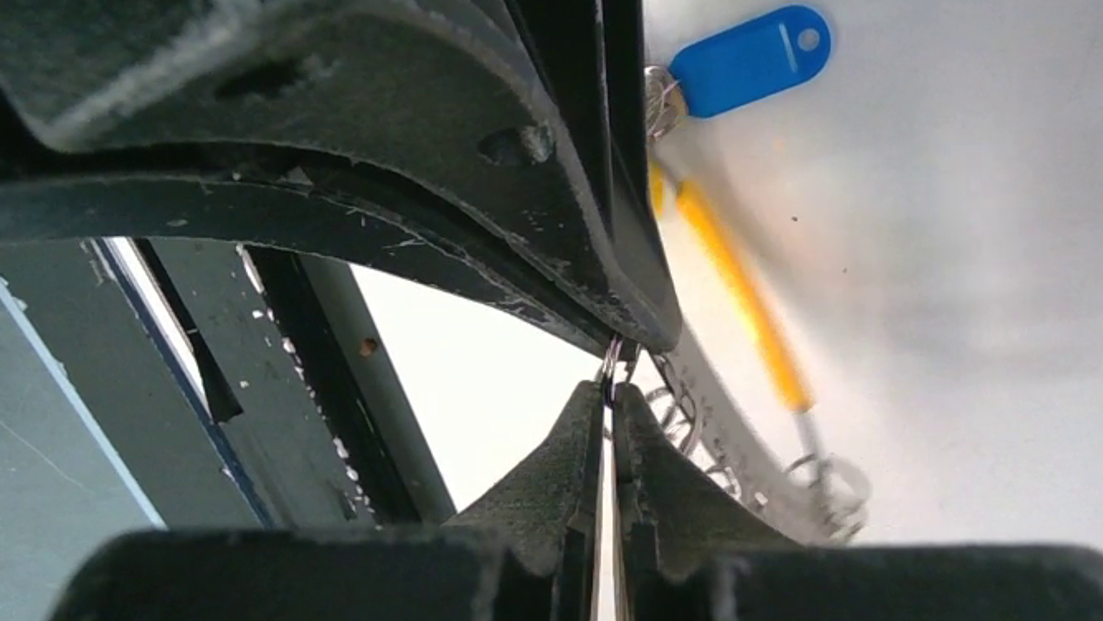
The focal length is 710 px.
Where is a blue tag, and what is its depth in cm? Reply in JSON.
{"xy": [766, 53], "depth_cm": 20.4}
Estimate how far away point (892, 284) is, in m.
0.232
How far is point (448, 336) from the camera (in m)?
0.275
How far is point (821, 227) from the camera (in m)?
0.227
